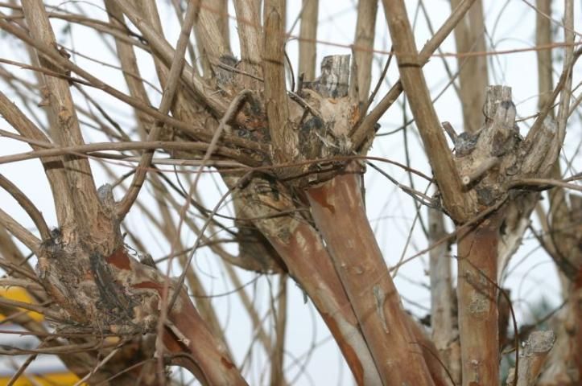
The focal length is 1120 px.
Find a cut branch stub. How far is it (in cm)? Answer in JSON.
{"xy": [497, 152], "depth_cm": 119.2}
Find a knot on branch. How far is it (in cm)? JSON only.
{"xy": [322, 124], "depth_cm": 121.9}
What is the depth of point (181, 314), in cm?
127.5
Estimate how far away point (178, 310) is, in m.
1.273
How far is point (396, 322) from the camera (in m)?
1.274
